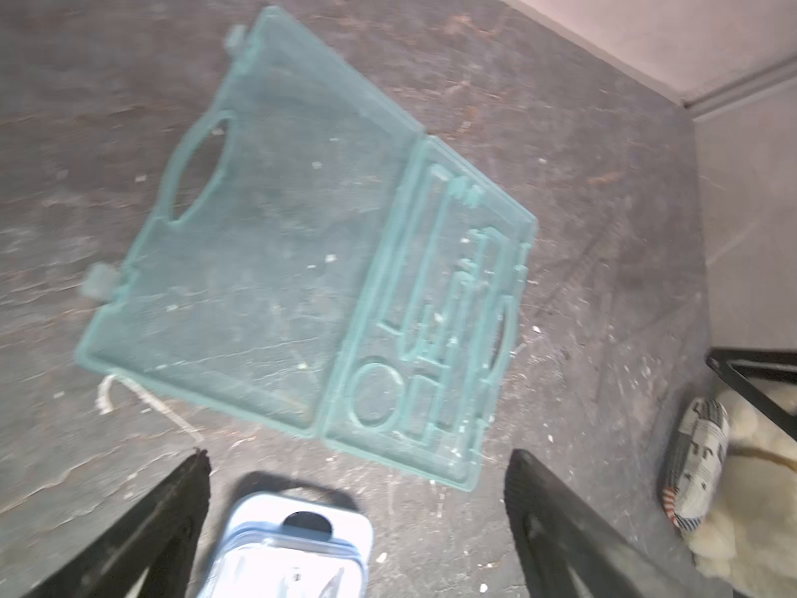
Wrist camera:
For a narrow frame that holds only half the photo, right or left, which half should go in so the plush toy is included?
Right.
Suppose two grippers wait at opposite side edges of the image. Which one, right or left, has the longer reach to the plush toy?
Left.
